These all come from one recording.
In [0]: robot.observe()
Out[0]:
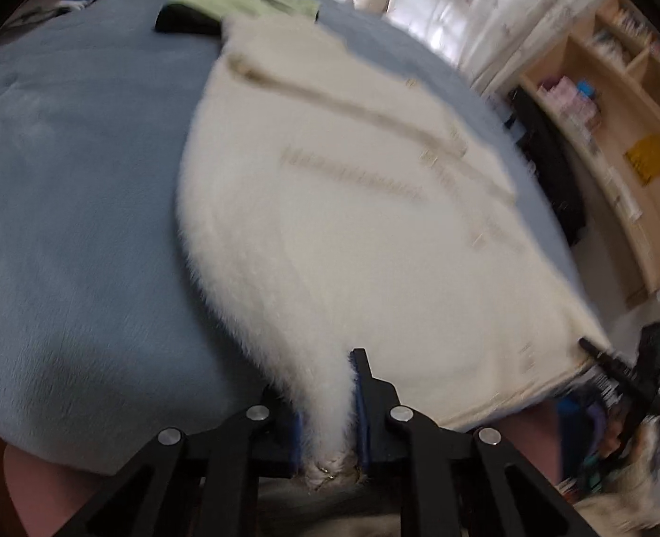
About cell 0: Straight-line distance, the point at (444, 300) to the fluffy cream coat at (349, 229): 88 mm.
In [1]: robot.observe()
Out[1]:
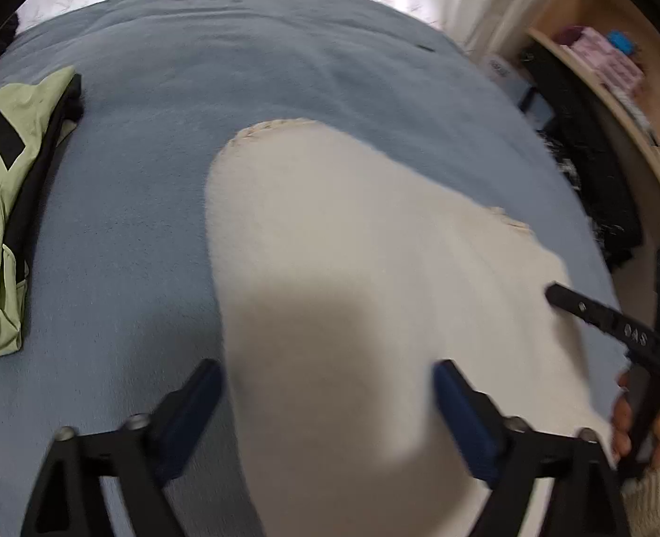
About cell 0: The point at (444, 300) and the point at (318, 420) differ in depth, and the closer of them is the point at (318, 420).
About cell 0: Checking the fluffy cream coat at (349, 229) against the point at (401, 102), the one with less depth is the fluffy cream coat at (349, 229).
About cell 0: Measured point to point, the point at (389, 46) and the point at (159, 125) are 771 mm apart.
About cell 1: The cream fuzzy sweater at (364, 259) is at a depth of 142 mm.
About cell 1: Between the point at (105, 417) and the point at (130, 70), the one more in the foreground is the point at (105, 417).
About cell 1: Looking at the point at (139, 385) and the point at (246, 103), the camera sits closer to the point at (139, 385).
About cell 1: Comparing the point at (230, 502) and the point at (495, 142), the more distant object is the point at (495, 142).
